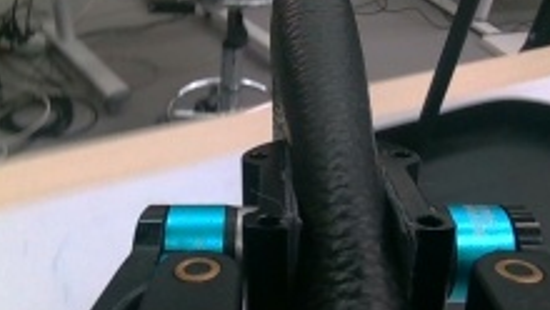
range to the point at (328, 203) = 0.09 metres
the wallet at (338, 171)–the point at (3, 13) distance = 2.02 metres
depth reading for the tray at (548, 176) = 0.41 metres
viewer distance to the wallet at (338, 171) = 0.10 metres
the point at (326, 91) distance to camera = 0.13 metres
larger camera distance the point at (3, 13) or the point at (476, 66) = the point at (3, 13)
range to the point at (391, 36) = 2.15 metres
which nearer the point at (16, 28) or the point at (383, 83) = the point at (383, 83)
